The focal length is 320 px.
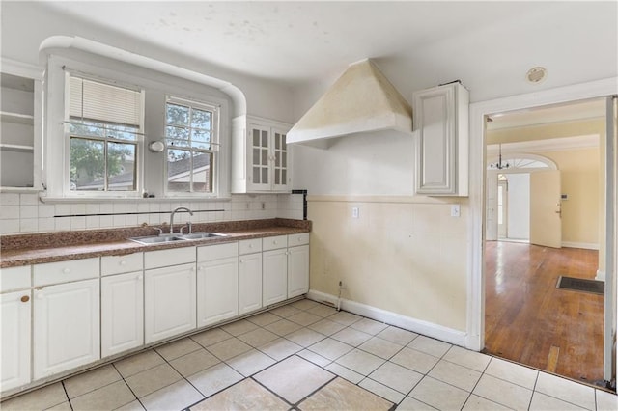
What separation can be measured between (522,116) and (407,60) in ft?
9.90

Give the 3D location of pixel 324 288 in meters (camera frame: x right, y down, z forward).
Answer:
(0.20, 1.07, 4.09)

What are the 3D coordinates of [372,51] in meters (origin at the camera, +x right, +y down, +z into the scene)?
(0.63, -1.53, 3.19)

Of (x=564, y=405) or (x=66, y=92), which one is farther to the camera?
(x=66, y=92)

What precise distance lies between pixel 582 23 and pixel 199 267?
3.70 meters

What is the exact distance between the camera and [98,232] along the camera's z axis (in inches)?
118

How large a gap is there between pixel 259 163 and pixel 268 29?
1.67 m

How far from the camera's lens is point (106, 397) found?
2152 millimetres

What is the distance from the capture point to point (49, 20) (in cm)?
252

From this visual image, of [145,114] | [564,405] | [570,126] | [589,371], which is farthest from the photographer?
[570,126]

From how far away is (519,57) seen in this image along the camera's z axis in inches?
103

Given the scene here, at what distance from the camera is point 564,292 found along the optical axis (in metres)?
4.55

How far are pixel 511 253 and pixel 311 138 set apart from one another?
6.78 metres

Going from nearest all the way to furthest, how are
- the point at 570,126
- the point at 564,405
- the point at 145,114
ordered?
the point at 564,405 < the point at 145,114 < the point at 570,126

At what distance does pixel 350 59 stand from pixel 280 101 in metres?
1.27

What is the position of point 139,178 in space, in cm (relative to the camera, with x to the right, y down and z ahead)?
(-175, -27, 332)

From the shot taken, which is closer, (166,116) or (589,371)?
(589,371)

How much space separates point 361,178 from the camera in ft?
12.3

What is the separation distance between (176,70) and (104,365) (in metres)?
2.82

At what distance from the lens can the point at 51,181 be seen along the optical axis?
2752mm

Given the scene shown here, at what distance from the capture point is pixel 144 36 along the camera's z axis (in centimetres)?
286

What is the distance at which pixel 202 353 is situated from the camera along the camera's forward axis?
277 cm
